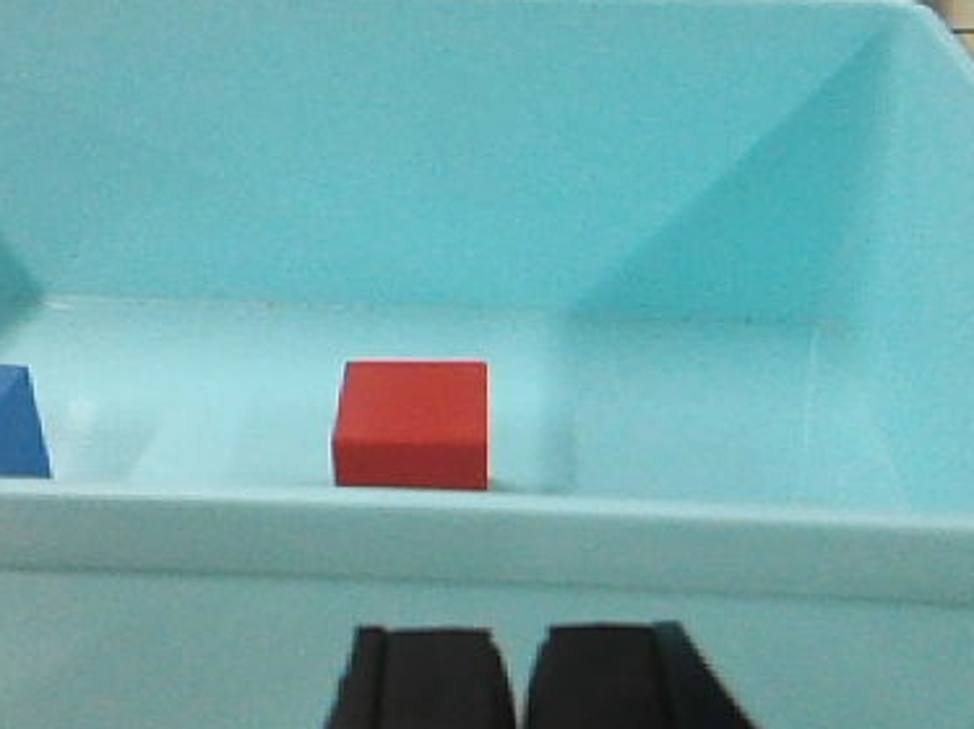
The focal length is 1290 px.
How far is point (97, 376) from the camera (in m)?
0.381
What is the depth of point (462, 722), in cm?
9.8
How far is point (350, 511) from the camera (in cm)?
18.5
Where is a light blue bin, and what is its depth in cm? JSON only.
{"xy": [855, 407], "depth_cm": 37.3}
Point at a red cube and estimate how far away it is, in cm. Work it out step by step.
Position in the image: (415, 420)
Edges: (337, 424), (488, 424)
Size in the image = 488 - 337 = 151 px
Actual size ≈ 3.5 cm
Depth = focal length * actual size / size in the image = 1290 * 3.5 / 151 = 29.9 cm
